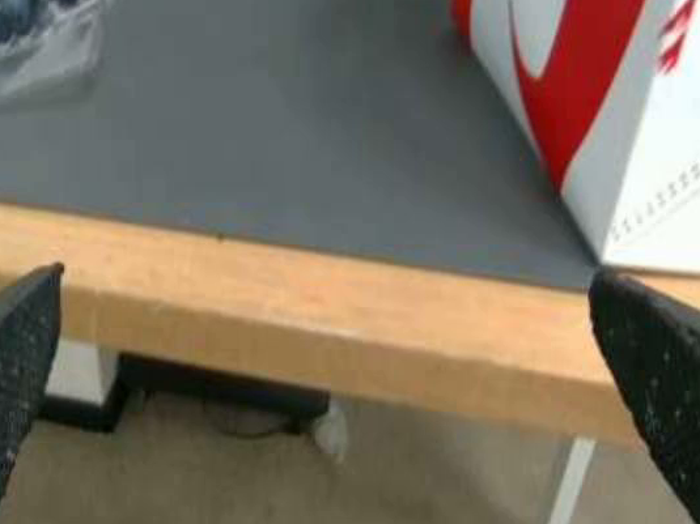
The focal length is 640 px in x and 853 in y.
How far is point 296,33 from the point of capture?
0.487 m

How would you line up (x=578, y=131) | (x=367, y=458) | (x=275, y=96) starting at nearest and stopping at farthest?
(x=578, y=131), (x=275, y=96), (x=367, y=458)

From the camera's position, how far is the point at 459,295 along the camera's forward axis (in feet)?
0.880

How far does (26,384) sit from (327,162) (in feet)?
0.816

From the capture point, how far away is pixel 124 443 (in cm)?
117.5

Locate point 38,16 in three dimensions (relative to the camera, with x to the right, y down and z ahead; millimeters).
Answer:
(-209, -124, 400)

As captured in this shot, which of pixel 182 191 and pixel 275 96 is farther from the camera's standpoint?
pixel 275 96

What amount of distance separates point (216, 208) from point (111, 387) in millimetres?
1004

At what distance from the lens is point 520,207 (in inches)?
12.73

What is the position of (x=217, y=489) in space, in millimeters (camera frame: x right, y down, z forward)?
(-243, 314, 1136)

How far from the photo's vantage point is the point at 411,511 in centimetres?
117.0

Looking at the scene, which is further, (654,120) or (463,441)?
(463,441)

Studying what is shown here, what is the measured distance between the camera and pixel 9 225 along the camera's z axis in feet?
0.872

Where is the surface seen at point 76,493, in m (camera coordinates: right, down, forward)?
(-0.493, 0.316, 1.088)

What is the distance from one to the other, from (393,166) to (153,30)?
0.749 ft

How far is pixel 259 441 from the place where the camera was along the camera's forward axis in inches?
48.30

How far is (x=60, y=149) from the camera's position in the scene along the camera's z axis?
1.035 ft

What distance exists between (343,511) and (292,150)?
890 mm

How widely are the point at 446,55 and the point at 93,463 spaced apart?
94.7 cm

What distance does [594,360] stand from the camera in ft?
0.823

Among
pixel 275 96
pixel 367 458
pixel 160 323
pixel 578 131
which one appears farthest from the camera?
pixel 367 458

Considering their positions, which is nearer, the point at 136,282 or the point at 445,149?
the point at 136,282

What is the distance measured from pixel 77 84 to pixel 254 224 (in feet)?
0.556
